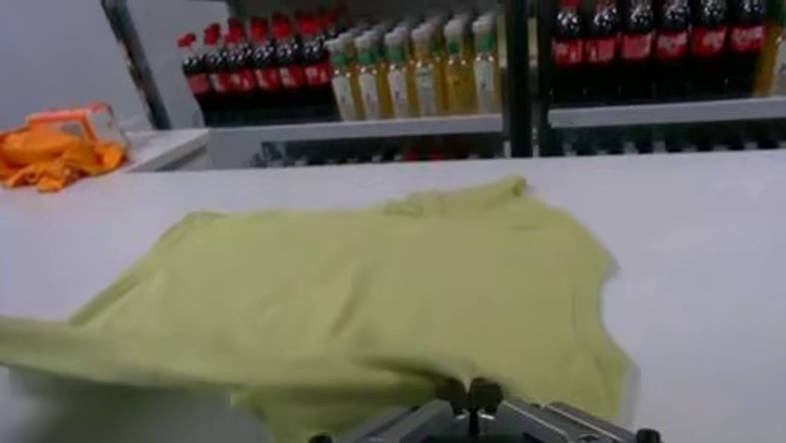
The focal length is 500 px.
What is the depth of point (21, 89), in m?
2.189
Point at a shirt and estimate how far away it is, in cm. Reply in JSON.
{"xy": [362, 294], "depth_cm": 46.2}
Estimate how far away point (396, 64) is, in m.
1.188
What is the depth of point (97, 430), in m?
0.363
